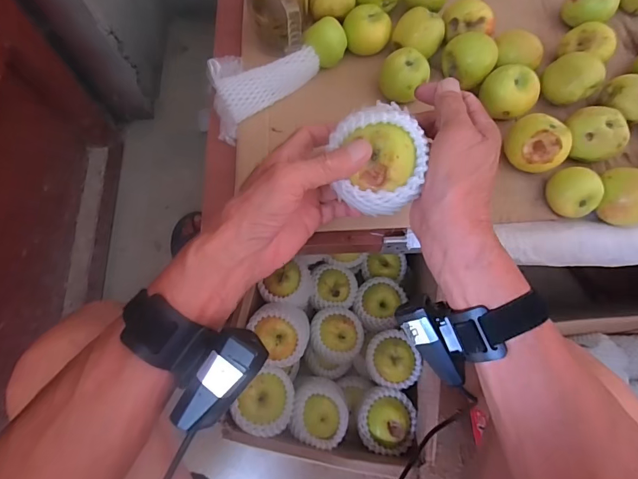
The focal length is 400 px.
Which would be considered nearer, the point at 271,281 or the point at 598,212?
the point at 598,212

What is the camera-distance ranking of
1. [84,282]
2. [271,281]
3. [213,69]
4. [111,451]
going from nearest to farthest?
[111,451] → [213,69] → [271,281] → [84,282]

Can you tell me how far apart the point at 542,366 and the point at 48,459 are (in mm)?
305

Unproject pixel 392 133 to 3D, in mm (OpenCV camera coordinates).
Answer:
(54, -80, 289)

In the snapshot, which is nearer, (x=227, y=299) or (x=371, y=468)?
(x=227, y=299)

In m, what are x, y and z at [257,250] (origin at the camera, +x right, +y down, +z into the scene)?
(-0.045, 0.006, 0.285)

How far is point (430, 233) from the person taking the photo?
29.7 centimetres

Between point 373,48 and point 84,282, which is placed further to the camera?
point 84,282

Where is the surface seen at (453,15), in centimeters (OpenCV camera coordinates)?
(16.6, -27.8, 46.8)

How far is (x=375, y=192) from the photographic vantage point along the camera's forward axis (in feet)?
0.96

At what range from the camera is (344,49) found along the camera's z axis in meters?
0.47

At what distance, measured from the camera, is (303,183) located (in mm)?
271

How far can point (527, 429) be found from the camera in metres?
0.27

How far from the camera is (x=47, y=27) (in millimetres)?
664

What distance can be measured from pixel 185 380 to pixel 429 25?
450 millimetres

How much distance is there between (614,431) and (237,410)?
390 millimetres

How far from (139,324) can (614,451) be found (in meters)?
0.30

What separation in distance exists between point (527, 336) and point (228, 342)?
196mm

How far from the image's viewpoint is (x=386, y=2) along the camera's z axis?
1.600ft

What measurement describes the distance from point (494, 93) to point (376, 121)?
233 millimetres

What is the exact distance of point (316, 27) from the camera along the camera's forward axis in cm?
45.5

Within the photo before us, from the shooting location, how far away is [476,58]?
0.45 m

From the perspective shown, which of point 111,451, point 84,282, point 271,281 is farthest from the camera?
point 84,282
